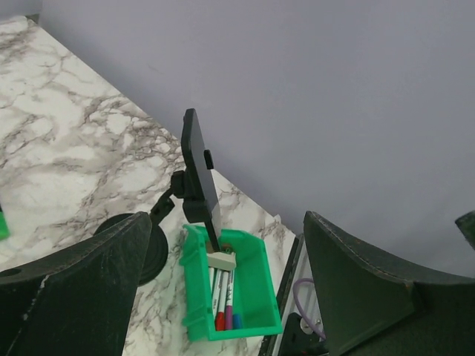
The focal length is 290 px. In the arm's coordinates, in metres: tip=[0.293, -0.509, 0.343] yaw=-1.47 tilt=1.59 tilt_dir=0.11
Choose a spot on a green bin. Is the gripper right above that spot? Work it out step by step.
Green bin: at (249, 301)
Going straight down, the gripper lands at: (96, 343)
Error right in the image ≈ 0.207 m
Error up in the image ≈ 0.080 m
Image right, in the arm's axes = (cos(yaw), sin(yaw)) = (cos(-1.47), sin(-1.47)) = (0.101, -0.995)
Image up, in the arm's axes = (-sin(yaw), cos(yaw)) = (0.995, 0.101)
Move = error right × image right + error up × image up = 0.207 × (0.101, -0.995) + 0.080 × (0.995, 0.101) = (0.101, -0.198) m
Target = tip + move = (0.293, -0.509) + (0.101, -0.198) = (0.394, -0.707) m
Length of the move = √(0.101² + (-0.198)²) = 0.222 m
Lined up (within 0.02 m)? 0.222 ≥ 0.02, so no
